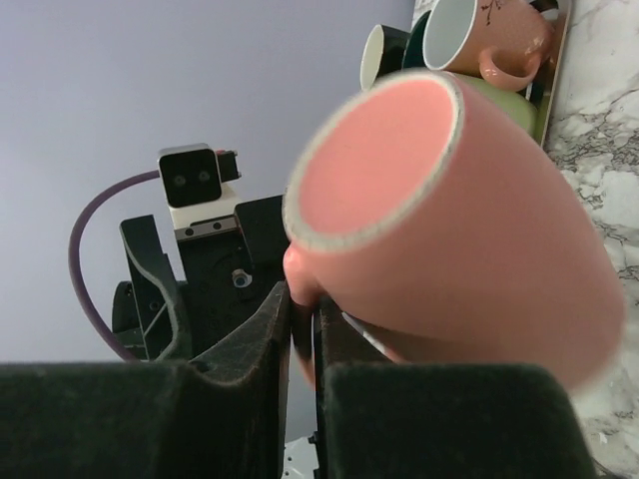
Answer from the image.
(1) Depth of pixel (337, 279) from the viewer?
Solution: Looks like 10.0 cm.
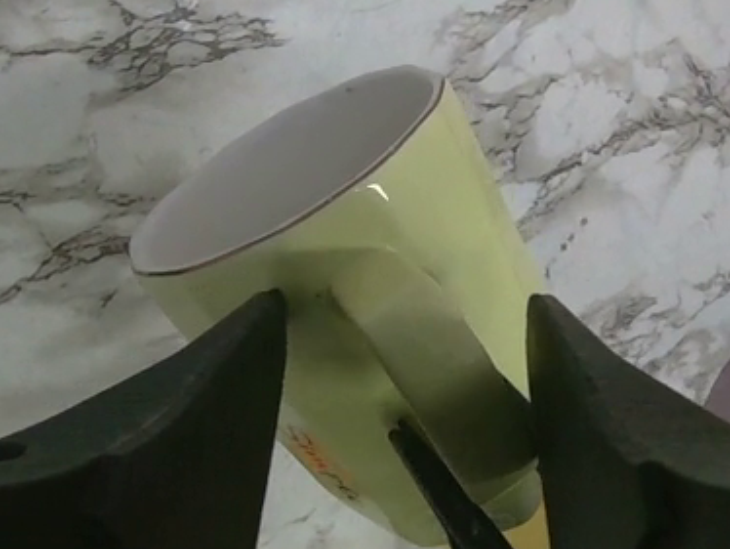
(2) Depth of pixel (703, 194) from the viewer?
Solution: Looks like 47.3 cm.
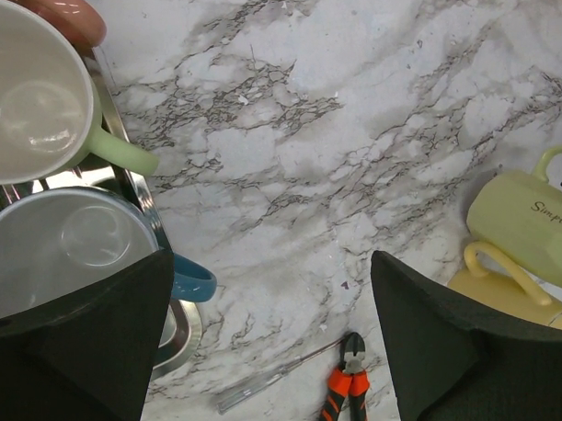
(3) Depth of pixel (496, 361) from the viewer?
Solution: Looks like 5.9 cm.
